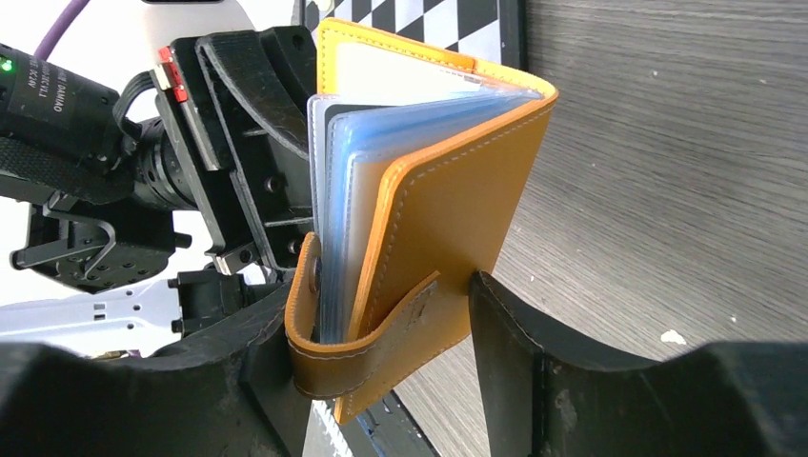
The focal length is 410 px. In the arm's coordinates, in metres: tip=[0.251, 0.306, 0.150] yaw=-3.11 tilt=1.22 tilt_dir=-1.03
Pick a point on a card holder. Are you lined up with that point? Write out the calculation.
Card holder: pixel (453, 185)
Spot straight below the gripper: (592, 273)
Error right in the picture ~ 0.051 m (measured in the arm's xy plane; from this camera angle, the point appears left of the landing spot)
Error up in the picture ~ 0.023 m
Picture right, in the arm's axes = (cos(yaw), sin(yaw)) = (cos(-3.11), sin(-3.11)) = (-1.000, -0.032)
Picture up, in the arm's axes = (-sin(yaw), cos(yaw)) = (0.032, -1.000)
Move = error right * picture right + error up * picture up = 0.051 * (-1.000, -0.032) + 0.023 * (0.032, -1.000) = (-0.050, -0.025) m
Target = tip + move = (0.251, 0.306) + (-0.050, -0.025) = (0.201, 0.281) m
Length of the move = sqrt((-0.050)**2 + (-0.025)**2) = 0.056 m
Lined up (within 0.02 m)? 0.056 >= 0.02, so no
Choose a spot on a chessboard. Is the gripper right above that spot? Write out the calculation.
Chessboard: pixel (473, 28)
Spot straight below the gripper: (592, 273)
Error right in the picture ~ -0.061 m
Error up in the picture ~ 0.163 m
Picture right, in the arm's axes = (cos(yaw), sin(yaw)) = (cos(-3.11), sin(-3.11)) = (-1.000, -0.032)
Picture up, in the arm's axes = (-sin(yaw), cos(yaw)) = (0.032, -1.000)
Move = error right * picture right + error up * picture up = -0.061 * (-1.000, -0.032) + 0.163 * (0.032, -1.000) = (0.066, -0.161) m
Target = tip + move = (0.251, 0.306) + (0.066, -0.161) = (0.317, 0.145) m
Length of the move = sqrt(0.066**2 + (-0.161)**2) = 0.174 m
Lined up (within 0.02 m)? 0.174 >= 0.02, so no
